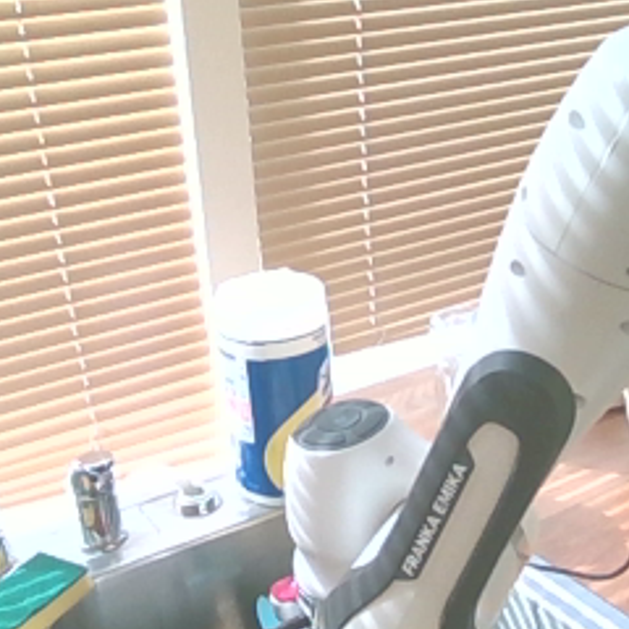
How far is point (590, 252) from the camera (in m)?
0.507
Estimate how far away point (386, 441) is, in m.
0.690
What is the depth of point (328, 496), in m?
0.693
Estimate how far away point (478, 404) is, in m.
0.538
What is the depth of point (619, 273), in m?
0.507
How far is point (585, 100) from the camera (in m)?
0.497
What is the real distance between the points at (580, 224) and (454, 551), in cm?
19.3
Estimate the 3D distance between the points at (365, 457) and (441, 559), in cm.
12.3
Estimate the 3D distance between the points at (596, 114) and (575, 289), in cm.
8.7
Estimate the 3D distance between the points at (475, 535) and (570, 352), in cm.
11.5
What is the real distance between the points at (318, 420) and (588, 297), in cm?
25.2
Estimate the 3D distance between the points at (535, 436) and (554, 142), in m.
0.148
